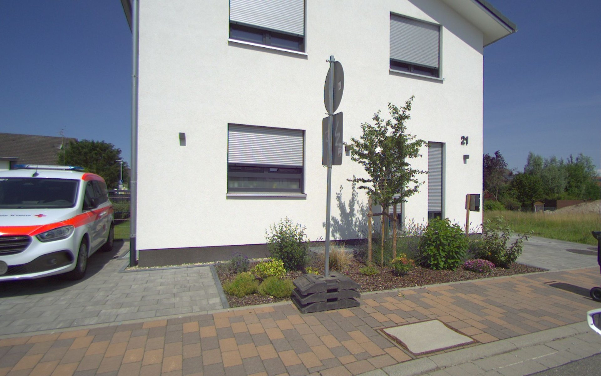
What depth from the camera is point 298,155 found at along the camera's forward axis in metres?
6.90

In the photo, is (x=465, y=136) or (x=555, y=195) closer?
(x=465, y=136)

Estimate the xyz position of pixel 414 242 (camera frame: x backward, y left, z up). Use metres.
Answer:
(-6.07, -2.20, -0.99)

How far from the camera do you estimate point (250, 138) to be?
21.3ft

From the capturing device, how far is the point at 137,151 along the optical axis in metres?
5.61

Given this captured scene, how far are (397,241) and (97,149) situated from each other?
1548 inches

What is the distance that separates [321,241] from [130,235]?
370 cm

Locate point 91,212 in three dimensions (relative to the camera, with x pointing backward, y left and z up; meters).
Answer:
(-5.85, 4.01, -0.40)

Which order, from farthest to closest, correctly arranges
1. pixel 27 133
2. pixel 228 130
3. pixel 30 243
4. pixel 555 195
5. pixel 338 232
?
pixel 555 195
pixel 27 133
pixel 338 232
pixel 228 130
pixel 30 243

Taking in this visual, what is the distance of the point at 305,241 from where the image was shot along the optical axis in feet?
22.1

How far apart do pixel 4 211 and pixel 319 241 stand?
17.4ft

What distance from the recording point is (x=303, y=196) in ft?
22.3

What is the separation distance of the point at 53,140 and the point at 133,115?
53.5 metres

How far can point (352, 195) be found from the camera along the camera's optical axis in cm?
727

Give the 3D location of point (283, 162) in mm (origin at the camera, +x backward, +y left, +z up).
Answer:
(-6741, 429, 587)

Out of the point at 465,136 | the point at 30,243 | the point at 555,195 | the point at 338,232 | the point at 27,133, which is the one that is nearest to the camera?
the point at 30,243

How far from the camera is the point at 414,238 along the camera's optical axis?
243 inches

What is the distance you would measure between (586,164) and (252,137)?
75720 mm

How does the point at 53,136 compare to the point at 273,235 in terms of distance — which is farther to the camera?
the point at 53,136

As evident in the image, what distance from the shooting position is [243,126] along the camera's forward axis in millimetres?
6391

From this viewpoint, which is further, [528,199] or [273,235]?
[528,199]

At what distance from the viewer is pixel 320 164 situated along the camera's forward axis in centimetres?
376

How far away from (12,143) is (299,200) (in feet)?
180
